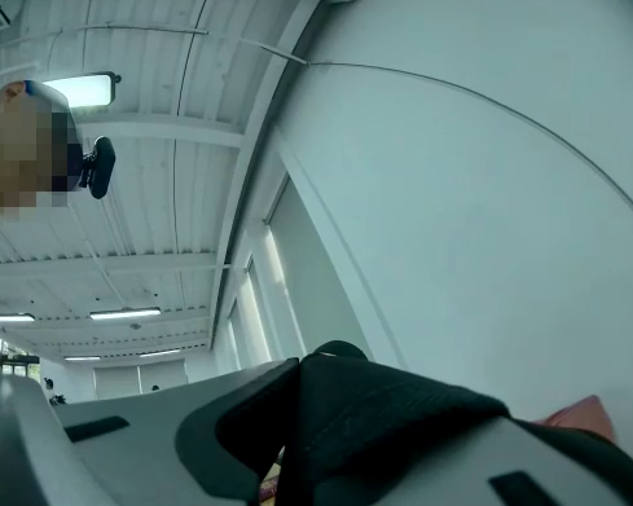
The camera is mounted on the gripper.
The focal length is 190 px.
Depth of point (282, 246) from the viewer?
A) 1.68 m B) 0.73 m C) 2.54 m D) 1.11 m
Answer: A
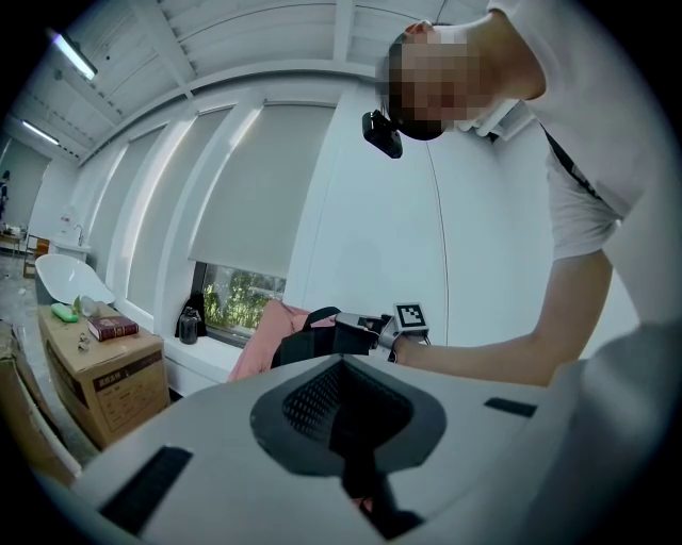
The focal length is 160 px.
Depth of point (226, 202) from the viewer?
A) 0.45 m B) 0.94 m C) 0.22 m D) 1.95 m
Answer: B
